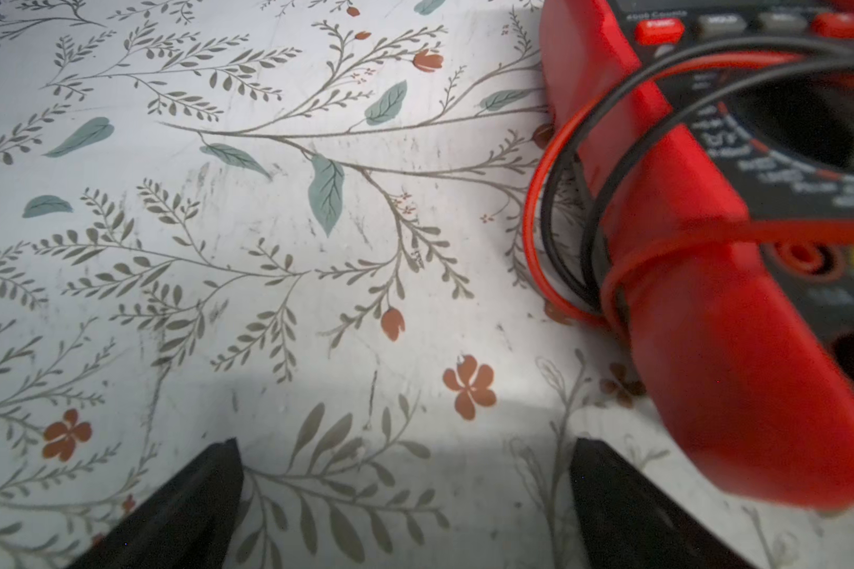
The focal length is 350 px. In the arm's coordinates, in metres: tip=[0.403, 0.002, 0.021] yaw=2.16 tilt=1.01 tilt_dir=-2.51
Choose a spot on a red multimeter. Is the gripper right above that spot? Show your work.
Red multimeter: at (767, 330)
Going straight down, the gripper lands at: (403, 460)
Error right in the image ≈ 0.064 m
Error up in the image ≈ 0.015 m
Image right, in the arm's axes = (cos(yaw), sin(yaw)) = (cos(2.16), sin(2.16)) = (-0.556, 0.831)
Image up, in the arm's axes = (-sin(yaw), cos(yaw)) = (-0.831, -0.556)
Move = error right · image right + error up · image up = 0.064 · (-0.556, 0.831) + 0.015 · (-0.831, -0.556) = (-0.048, 0.045) m
New position = tip + move = (0.403, 0.002) + (-0.048, 0.045) = (0.355, 0.047) m
Length of the move = √((-0.048)² + 0.045²) = 0.066 m
Lined up (within 0.02 m)? 0.066 ≥ 0.02, so no
